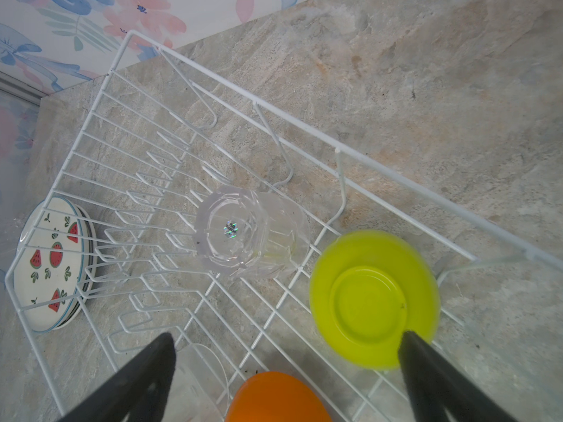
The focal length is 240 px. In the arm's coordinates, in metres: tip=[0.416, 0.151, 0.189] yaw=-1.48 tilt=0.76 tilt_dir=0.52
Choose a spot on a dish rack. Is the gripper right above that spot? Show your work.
Dish rack: at (154, 153)
Where the gripper would land: (328, 308)
Offset right in the image: about -0.295 m
Offset up in the image: about 0.200 m
Image right, in the arm's axes = (cos(yaw), sin(yaw)) = (cos(-1.48), sin(-1.48)) = (0.091, -0.996)
Image up, in the arm's axes = (-sin(yaw), cos(yaw)) = (0.996, 0.091)
Move = offset right * image right + offset up * image up = -0.295 * (0.091, -0.996) + 0.200 * (0.996, 0.091) = (0.172, 0.312) m
New position = tip + move = (0.416, 0.151) + (0.172, 0.312) = (0.588, 0.463) m
Length of the move = sqrt(0.172^2 + 0.312^2) = 0.356 m
Lined up (within 0.02 m)? 0.356 >= 0.02, so no
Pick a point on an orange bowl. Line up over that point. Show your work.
Orange bowl: at (273, 397)
Where the gripper would land: (328, 308)
Offset right in the image: about -0.059 m
Offset up in the image: about -0.079 m
Image right, in the arm's axes = (cos(yaw), sin(yaw)) = (cos(-1.48), sin(-1.48)) = (0.091, -0.996)
Image up, in the arm's axes = (-sin(yaw), cos(yaw)) = (0.996, 0.091)
Move = offset right * image right + offset up * image up = -0.059 * (0.091, -0.996) + (-0.079) * (0.996, 0.091) = (-0.084, 0.052) m
New position = tip + move = (0.416, 0.151) + (-0.084, 0.052) = (0.332, 0.203) m
Length of the move = sqrt((-0.084)^2 + 0.052^2) = 0.099 m
Already lined up (within 0.02 m)? 0.099 >= 0.02, so no
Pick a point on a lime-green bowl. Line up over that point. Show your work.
Lime-green bowl: at (374, 293)
Where the gripper would land: (328, 308)
Offset right in the image: about 0.032 m
Offset up in the image: about 0.011 m
Image right, in the arm's axes = (cos(yaw), sin(yaw)) = (cos(-1.48), sin(-1.48)) = (0.091, -0.996)
Image up, in the arm's axes = (-sin(yaw), cos(yaw)) = (0.996, 0.091)
Move = offset right * image right + offset up * image up = 0.032 * (0.091, -0.996) + 0.011 * (0.996, 0.091) = (0.014, -0.031) m
New position = tip + move = (0.416, 0.151) + (0.014, -0.031) = (0.430, 0.120) m
Length of the move = sqrt(0.014^2 + (-0.031)^2) = 0.034 m
Already lined up (within 0.02 m)? 0.034 >= 0.02, so no
